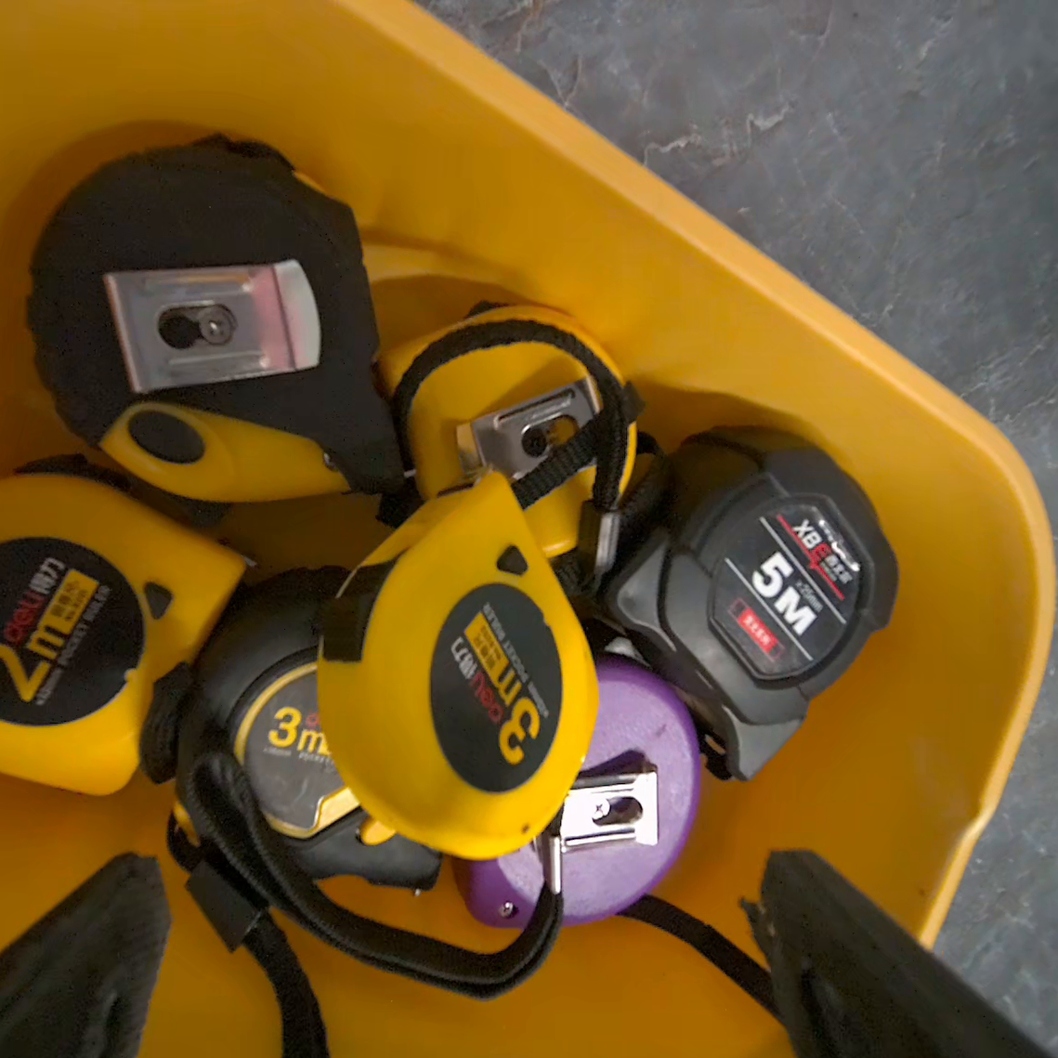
Input: Measure the width of the black tape measure at [751, 597] from the image. Give it in cm. No need to be exact. Use a full sentence.
Output: Measured across, the black tape measure at [751, 597] comes to 6 centimetres.
Input: Work out how far the black tape measure at [751, 597] is from the camera's viewpoint. Give it in cm. No need to be exact. Use a full sentence.
Output: Looking through the camera, the black tape measure at [751, 597] is about 15 centimetres away.
